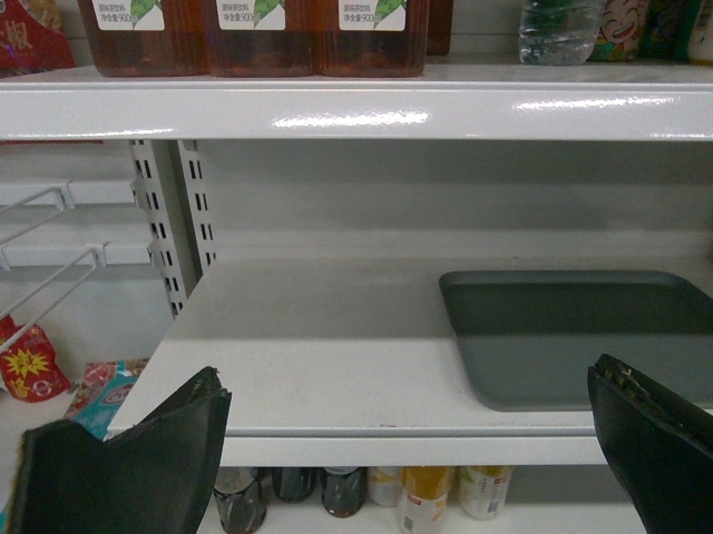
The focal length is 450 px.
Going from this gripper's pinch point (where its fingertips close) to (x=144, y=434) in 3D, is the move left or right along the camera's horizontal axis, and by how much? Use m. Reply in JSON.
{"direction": "left", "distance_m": 0.047}

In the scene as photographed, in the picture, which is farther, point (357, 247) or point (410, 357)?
point (357, 247)

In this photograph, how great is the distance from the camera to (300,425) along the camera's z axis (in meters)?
0.411

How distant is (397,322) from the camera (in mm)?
546

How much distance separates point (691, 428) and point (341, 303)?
0.517 m

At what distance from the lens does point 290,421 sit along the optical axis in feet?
1.362

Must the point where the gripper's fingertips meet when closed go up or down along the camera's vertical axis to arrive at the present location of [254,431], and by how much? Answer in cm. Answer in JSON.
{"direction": "down", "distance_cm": 12.1}

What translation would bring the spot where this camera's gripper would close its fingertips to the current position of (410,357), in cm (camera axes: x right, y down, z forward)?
(3.6, 6.8, 38.8)

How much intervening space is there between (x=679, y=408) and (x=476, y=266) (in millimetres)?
597

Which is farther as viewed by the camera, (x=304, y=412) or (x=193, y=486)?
(x=304, y=412)

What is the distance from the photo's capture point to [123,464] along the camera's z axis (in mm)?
70

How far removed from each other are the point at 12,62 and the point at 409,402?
0.557 metres

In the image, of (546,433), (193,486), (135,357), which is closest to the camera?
(193,486)

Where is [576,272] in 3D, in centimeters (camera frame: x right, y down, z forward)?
(30.2, -0.4, 65.2)

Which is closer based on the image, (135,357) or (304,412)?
(304,412)

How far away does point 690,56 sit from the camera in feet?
1.308

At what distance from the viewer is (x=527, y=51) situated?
41.5 centimetres

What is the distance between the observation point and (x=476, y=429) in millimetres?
403

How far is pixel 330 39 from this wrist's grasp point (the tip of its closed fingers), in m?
0.240

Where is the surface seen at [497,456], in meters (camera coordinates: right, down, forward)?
(0.114, 0.163, 0.398)

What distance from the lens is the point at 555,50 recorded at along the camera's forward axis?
39.7 cm

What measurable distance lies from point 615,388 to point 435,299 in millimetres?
499

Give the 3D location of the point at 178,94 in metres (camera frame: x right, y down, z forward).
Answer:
(-0.106, -0.101, 0.250)

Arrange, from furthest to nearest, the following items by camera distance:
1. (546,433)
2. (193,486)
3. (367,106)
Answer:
(546,433)
(367,106)
(193,486)

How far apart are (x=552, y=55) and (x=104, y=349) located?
2.570 ft

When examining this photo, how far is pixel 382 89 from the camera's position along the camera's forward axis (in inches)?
9.71

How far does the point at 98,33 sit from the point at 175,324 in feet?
1.146
